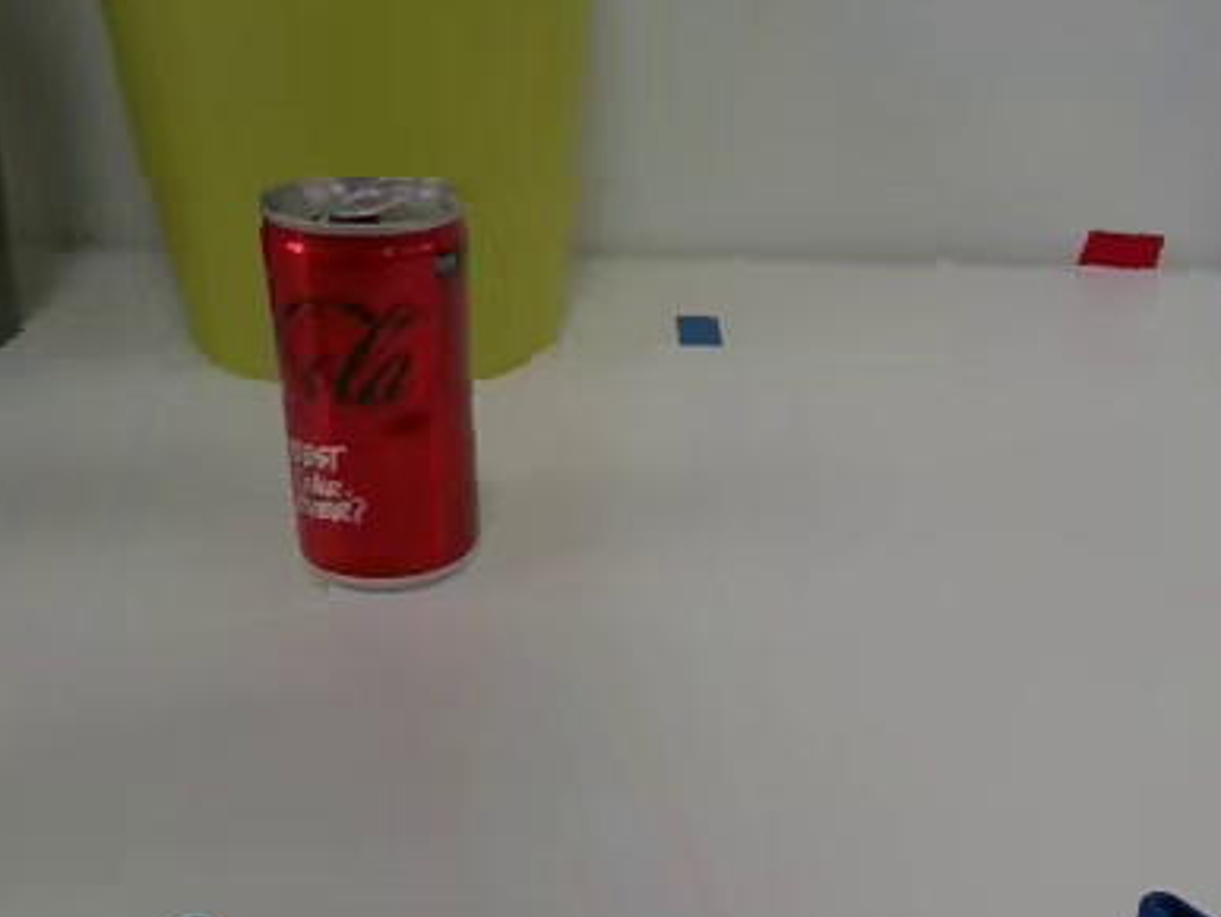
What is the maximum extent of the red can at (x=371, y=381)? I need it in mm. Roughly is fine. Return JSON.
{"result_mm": 109}

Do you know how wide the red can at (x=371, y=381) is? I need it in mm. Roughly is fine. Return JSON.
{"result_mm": 49}

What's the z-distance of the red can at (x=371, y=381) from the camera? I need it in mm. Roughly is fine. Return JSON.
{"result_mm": 318}

